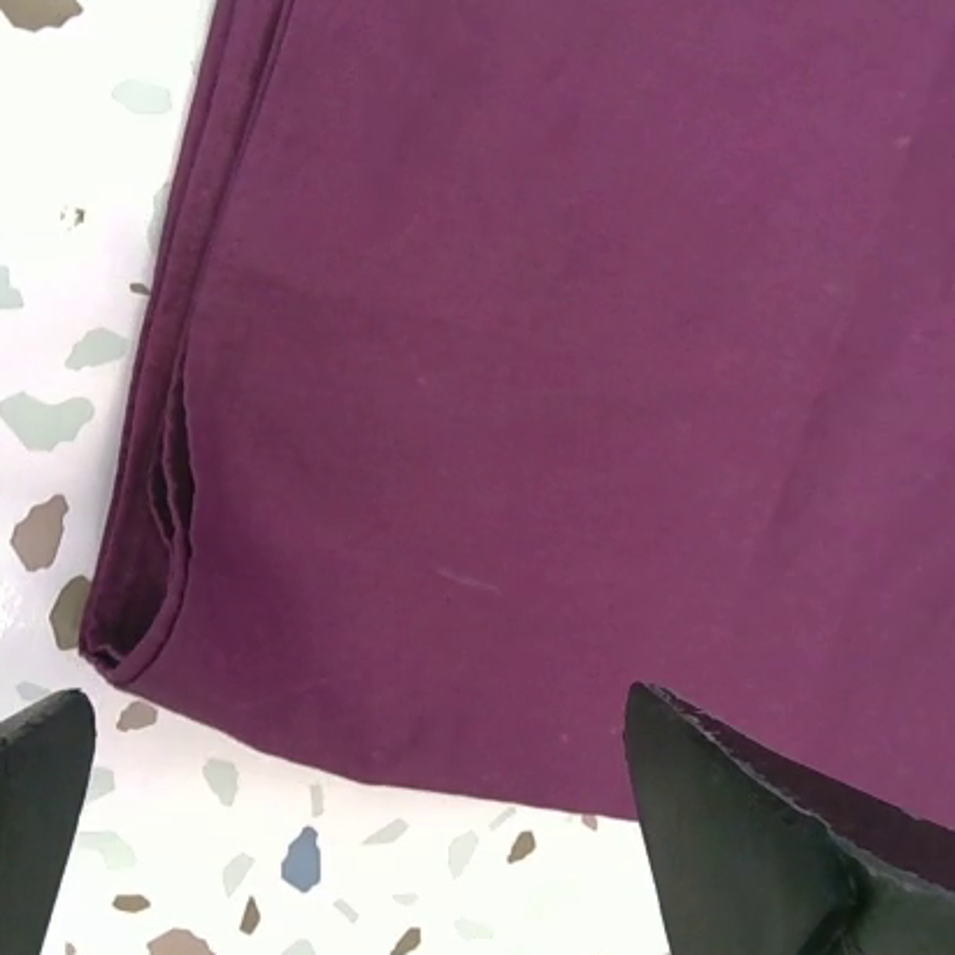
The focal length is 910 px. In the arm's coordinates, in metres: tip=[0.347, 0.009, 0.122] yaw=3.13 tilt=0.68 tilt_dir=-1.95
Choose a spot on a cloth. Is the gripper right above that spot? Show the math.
Cloth: at (665, 331)
Where the gripper would land: (262, 554)
Error right in the picture ~ 0.123 m
Error up in the picture ~ 0.062 m
Picture right, in the arm's axes = (cos(yaw), sin(yaw)) = (cos(3.13), sin(3.13)) = (-1.000, 0.012)
Picture up, in the arm's axes = (-sin(yaw), cos(yaw)) = (-0.012, -1.000)
Move = error right * picture right + error up * picture up = 0.123 * (-1.000, 0.012) + 0.062 * (-0.012, -1.000) = (-0.124, -0.061) m
Target = tip + move = (0.347, 0.009) + (-0.124, -0.061) = (0.223, -0.052) m
Distance to move = sqrt((-0.124)**2 + (-0.061)**2) = 0.138 m
Lined up (within 0.02 m)? 0.138 >= 0.02, so no
